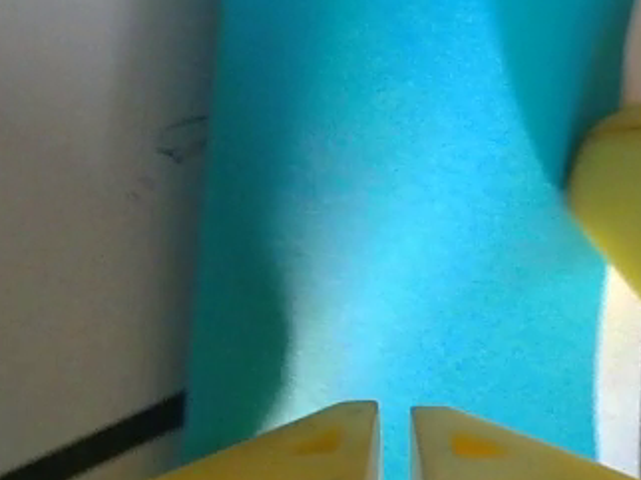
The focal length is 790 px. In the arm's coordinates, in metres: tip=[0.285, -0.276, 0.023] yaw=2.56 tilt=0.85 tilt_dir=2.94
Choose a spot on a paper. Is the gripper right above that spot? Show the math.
Paper: at (425, 72)
Going straight down, the gripper lands at: (322, 408)
Error right in the image ≈ 0.018 m
Error up in the image ≈ 0.042 m
Image right, in the arm's axes = (cos(yaw), sin(yaw)) = (cos(2.56), sin(2.56)) = (-0.836, 0.549)
Image up, in the arm's axes = (-sin(yaw), cos(yaw)) = (-0.549, -0.836)
Move = error right × image right + error up × image up = 0.018 × (-0.836, 0.549) + 0.042 × (-0.549, -0.836) = (-0.038, -0.025) m
Goal = tip + move = (0.285, -0.276) + (-0.038, -0.025) = (0.247, -0.301) m
Distance to move = √((-0.038)² + (-0.025)²) = 0.045 m
Lined up (within 0.02 m)? 0.045 ≥ 0.02, so no
